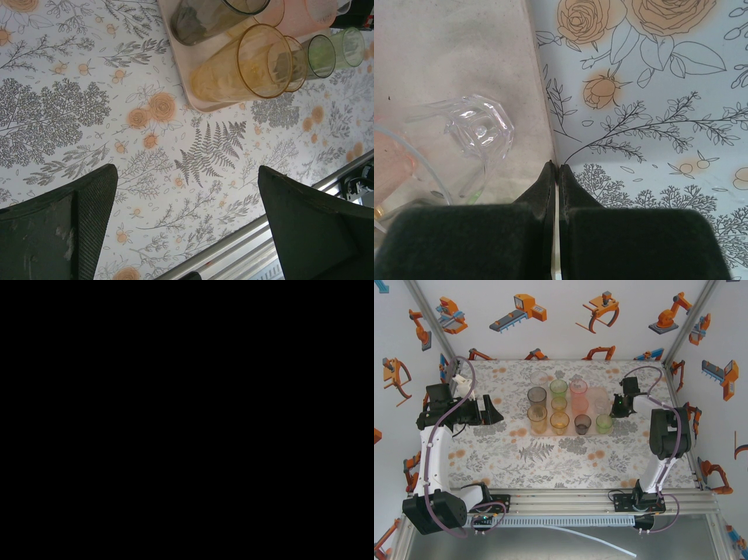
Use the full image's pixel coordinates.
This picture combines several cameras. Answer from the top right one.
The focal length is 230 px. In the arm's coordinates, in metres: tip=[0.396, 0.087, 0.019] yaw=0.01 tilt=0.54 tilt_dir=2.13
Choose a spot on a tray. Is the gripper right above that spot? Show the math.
Tray: pixel (444, 52)
Going straight down, the gripper lands at: (562, 162)
Offset right in the image ≈ -0.079 m
Offset up in the image ≈ 0.069 m
Image right, in the arm's axes = (cos(yaw), sin(yaw)) = (cos(0.01), sin(0.01)) = (1.000, 0.010)
Image up, in the arm's axes = (-sin(yaw), cos(yaw)) = (-0.010, 1.000)
Move = offset right × image right + offset up × image up = -0.079 × (1.000, 0.010) + 0.069 × (-0.010, 1.000) = (-0.080, 0.068) m
New position = tip + move = (0.396, 0.087) + (-0.080, 0.068) = (0.316, 0.155) m
Distance to move = √((-0.080)² + 0.068²) = 0.105 m
Lined up (within 0.02 m)? 0.105 ≥ 0.02, so no
